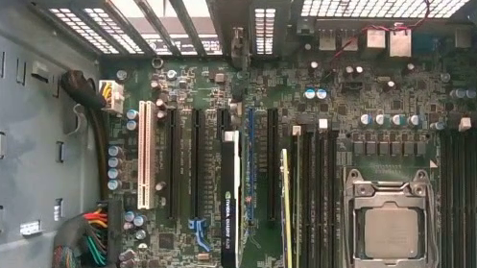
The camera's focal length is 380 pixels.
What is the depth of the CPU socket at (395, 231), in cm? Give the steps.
Real size ≈ 7.4 cm
Edge pixels: (344, 232), (435, 231)
Apparent size = √((435 - 344)² + (232 - 231)²) = 91 px
Distance = focal length × real size / apparent size = 380 × 7.4 / 91 = 30.9 cm
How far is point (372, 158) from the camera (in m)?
0.316
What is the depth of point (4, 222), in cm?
20.0
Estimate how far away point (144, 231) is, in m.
0.312
